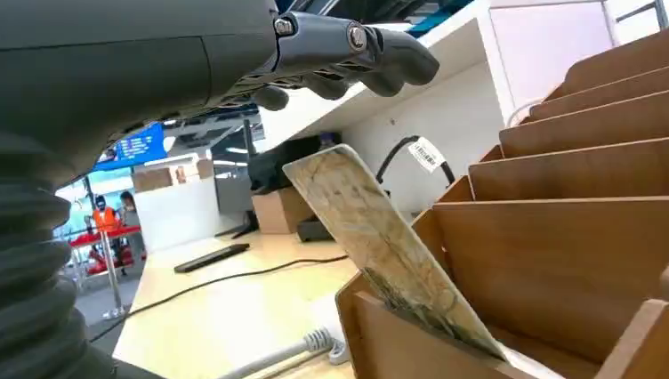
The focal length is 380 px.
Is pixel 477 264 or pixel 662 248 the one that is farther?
pixel 477 264

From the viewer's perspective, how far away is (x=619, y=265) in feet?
0.34

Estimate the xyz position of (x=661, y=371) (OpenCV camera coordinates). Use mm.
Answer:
(58, 32, 67)

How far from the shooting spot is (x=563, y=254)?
117 mm

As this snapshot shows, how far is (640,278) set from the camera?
9.9 cm

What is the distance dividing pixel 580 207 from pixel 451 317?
5.1 cm

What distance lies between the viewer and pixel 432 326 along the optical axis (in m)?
0.11

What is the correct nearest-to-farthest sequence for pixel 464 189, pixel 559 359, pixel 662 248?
1. pixel 662 248
2. pixel 559 359
3. pixel 464 189

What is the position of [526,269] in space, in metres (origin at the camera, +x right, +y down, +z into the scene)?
(0.067, 0.028, 0.133)

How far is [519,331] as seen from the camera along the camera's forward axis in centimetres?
14.5

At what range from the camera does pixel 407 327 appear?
0.12 meters

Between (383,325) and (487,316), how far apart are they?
0.05 m

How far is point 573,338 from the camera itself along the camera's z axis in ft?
0.41

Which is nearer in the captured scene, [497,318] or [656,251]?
[656,251]

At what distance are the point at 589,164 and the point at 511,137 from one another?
0.05 m

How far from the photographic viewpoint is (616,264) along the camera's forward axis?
104 millimetres

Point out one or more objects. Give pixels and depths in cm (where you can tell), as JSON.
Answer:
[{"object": "patterned card", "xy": [386, 245]}, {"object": "rack", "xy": [591, 237], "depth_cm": 10.8}]

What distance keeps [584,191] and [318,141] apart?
860 mm
